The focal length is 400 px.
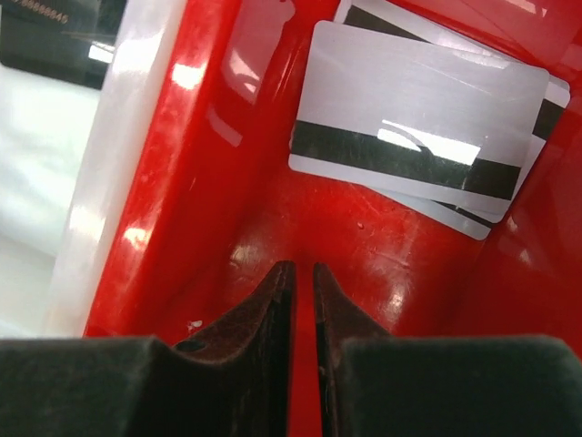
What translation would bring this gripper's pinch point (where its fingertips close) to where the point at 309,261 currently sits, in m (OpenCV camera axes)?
(0.003, -0.002, 0.013)

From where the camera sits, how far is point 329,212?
0.16 m

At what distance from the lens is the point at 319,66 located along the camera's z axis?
142mm

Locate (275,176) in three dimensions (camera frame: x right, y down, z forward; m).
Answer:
(-0.006, -0.017, 0.156)

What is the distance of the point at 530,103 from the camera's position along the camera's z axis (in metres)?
0.14

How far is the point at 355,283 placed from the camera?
16.2 centimetres

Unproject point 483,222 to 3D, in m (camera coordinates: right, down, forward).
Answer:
(0.075, 0.002, 0.148)

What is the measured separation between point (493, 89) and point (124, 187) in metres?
0.13

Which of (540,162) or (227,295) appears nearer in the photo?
(540,162)

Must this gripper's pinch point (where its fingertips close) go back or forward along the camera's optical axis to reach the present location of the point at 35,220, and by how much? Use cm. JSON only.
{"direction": "forward", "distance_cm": 2.6}

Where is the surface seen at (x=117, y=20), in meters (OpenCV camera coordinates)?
(-0.065, -0.074, 0.151)

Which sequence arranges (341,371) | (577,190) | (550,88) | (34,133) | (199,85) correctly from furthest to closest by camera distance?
(34,133) > (550,88) > (577,190) > (199,85) > (341,371)

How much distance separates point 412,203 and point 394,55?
0.180 ft

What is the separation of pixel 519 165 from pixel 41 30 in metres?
0.19

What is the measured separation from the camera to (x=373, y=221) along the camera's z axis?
15.6 centimetres

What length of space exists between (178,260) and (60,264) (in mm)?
26

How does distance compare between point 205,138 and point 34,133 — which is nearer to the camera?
point 205,138

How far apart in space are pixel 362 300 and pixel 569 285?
0.08 metres

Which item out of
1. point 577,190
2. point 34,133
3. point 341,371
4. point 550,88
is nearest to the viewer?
point 341,371

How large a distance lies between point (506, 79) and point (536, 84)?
0.01 meters

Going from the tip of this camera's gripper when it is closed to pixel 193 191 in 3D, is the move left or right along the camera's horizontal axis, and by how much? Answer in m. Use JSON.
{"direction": "left", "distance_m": 0.028}

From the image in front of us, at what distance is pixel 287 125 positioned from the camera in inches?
5.91

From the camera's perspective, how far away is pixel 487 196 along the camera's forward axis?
0.474 feet

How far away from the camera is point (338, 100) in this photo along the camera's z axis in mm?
144

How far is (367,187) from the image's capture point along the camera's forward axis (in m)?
0.15

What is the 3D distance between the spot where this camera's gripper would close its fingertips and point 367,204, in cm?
3.6

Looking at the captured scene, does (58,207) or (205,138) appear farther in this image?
(58,207)
